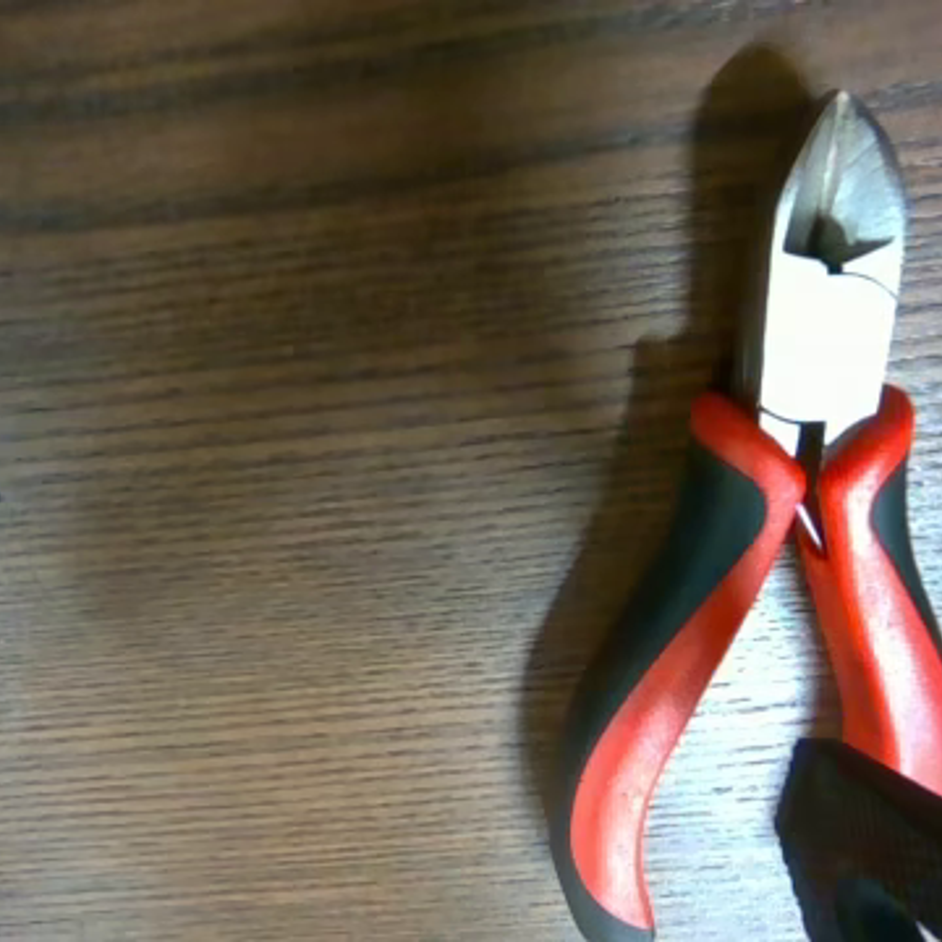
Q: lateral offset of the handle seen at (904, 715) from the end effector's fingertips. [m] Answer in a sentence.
With respect to the gripper tips, the lateral displacement of the handle seen at (904, 715) is 0.064 metres to the right.
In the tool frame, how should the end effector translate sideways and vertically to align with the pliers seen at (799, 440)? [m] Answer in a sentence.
The gripper should go 0.045 metres to the right and 0.037 metres up.
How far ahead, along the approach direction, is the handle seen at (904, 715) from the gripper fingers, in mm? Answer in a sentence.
The handle seen at (904, 715) lies ahead of the gripper tips, along the gripper axis, by 8 millimetres.
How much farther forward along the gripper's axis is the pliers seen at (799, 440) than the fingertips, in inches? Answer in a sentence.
In the pointing direction, the distance still to close between the jaws and the pliers seen at (799, 440) is 0.4 inches.
